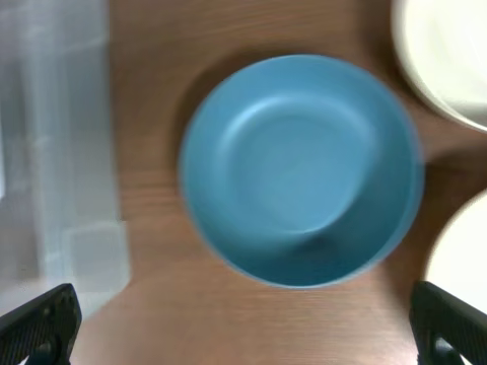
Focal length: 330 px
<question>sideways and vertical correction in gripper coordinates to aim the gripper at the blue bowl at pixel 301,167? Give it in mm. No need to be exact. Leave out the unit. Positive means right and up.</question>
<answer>[63, -52]</answer>
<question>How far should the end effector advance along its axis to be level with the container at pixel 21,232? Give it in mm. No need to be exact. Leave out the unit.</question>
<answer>243</answer>
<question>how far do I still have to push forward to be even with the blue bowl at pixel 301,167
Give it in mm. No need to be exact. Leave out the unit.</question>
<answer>231</answer>
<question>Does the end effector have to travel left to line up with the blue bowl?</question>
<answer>no</answer>
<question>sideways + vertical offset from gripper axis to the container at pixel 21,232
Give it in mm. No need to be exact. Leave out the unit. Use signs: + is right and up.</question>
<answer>[-248, -138]</answer>
